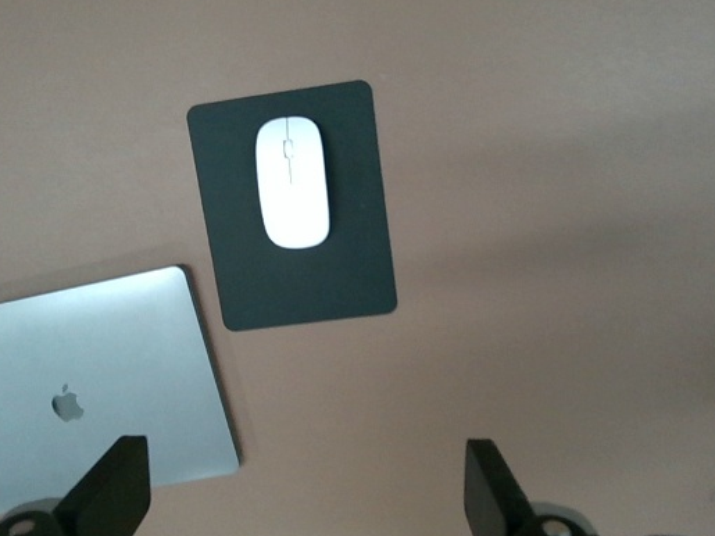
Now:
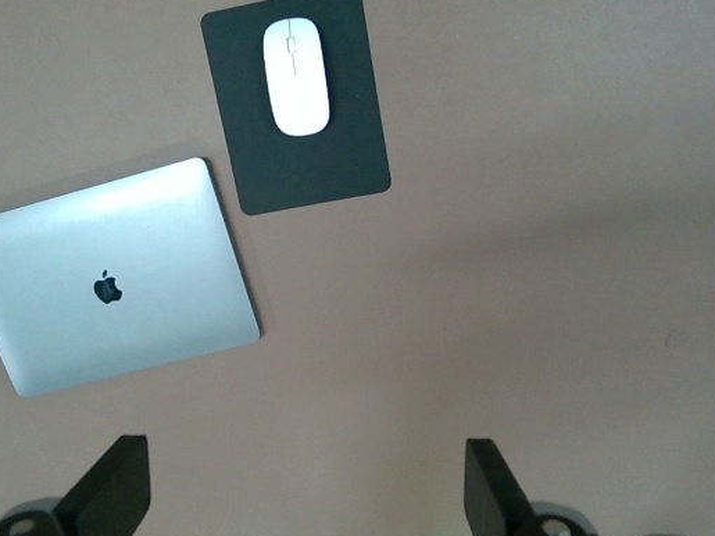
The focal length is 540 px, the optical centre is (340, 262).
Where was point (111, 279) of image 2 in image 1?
[72, 396]
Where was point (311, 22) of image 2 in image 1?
[312, 123]
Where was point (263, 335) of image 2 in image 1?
[242, 464]
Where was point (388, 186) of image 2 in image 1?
[393, 307]
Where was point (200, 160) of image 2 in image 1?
[178, 269]
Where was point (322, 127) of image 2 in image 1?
[320, 239]
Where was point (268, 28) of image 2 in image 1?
[263, 126]
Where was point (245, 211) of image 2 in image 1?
[227, 326]
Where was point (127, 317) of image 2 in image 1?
[88, 437]
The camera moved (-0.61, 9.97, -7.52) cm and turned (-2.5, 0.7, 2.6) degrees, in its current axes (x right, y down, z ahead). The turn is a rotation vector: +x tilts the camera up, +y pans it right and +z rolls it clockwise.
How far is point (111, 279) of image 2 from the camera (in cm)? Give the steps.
Same point in image 1: (72, 396)
Lens distortion: small
Without the rotation = (72, 396) rotated by (2.5, -0.7, -2.6) degrees = (72, 384)
Parallax in y = 384 - 279 = 105 px
Pixels from centre = 384 - 262 = 122 px
Depth = (focal length * move down - pixels from centre * move ahead) / parallax = (540 * 9.97 - 122 * (-7.52)) / 105 = (5383.8 - (-917.44)) / 105 = 6301.24 / 105 = 60.0 cm
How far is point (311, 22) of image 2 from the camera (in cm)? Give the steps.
Same point in image 1: (312, 123)
Lens distortion: small
Without the rotation = (312, 123) rotated by (2.5, -0.7, -2.6) degrees = (298, 99)
Parallax in y = 99 - 22 = 77 px
Pixels from centre = 99 - 262 = -163 px
Depth = (focal length * move down - pixels from centre * move ahead) / parallax = (540 * 9.97 - (-163) * (-7.52)) / 77 = (5383.8 - 1225.76) / 77 = 4158.04 / 77 = 54.0 cm
